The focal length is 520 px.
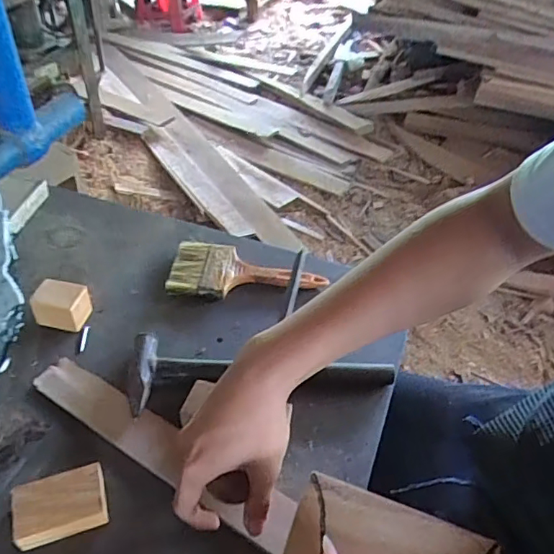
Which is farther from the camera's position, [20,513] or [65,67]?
[65,67]

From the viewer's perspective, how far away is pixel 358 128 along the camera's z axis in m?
2.462

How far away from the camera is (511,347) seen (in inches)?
63.39

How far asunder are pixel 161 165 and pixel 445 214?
6.543ft

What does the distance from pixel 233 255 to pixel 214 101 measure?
2306 mm

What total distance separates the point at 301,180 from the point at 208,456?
1933 millimetres

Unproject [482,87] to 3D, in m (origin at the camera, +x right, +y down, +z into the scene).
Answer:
(0.794, -0.727, 2.177)

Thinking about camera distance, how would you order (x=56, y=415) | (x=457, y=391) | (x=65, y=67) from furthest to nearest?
(x=65, y=67)
(x=457, y=391)
(x=56, y=415)

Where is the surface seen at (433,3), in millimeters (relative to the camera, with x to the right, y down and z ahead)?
(596, -1043, 2179)

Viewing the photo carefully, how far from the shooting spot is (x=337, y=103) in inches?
105.18

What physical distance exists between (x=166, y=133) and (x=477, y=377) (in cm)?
171.1

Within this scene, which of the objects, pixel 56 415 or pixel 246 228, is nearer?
pixel 56 415

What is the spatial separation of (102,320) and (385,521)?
37.8 centimetres

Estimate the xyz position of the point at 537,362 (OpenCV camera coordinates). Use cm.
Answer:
(78.3, 26.3, 160.5)

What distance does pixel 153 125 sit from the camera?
8.178 ft

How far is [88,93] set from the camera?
2428 millimetres

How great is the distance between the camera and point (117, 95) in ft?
8.824

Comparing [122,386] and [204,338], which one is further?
[204,338]

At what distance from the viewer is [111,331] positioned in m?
0.582

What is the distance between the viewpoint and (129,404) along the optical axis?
49.1cm

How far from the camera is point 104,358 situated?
0.551m

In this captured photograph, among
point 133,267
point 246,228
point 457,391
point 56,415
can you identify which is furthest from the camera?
point 246,228

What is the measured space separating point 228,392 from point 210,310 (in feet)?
0.723
